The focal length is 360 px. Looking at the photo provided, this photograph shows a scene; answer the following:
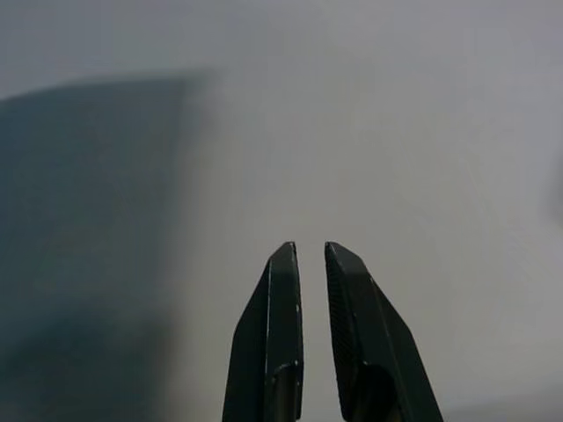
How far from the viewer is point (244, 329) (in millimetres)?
74

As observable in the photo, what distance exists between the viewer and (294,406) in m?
0.068

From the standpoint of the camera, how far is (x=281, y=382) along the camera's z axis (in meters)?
0.065

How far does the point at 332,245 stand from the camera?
10.1 cm

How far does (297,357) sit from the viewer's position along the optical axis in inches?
2.60

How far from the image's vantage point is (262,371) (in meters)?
0.066

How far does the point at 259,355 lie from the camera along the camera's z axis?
0.225 ft

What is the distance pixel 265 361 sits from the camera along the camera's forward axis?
0.067 metres
